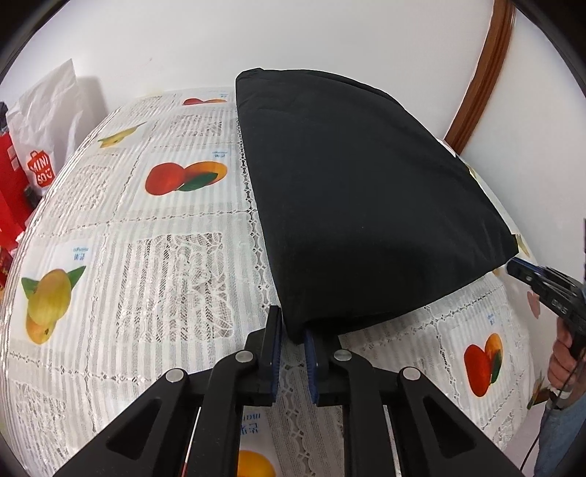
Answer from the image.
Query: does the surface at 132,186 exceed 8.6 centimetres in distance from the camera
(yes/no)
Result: Yes.
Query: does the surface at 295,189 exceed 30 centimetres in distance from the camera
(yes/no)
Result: No.
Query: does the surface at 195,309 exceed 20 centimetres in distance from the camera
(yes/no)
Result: No.
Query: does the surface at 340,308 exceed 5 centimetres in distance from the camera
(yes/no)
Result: Yes.
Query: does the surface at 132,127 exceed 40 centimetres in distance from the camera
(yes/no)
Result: No.
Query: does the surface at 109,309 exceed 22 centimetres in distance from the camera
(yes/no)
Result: No.
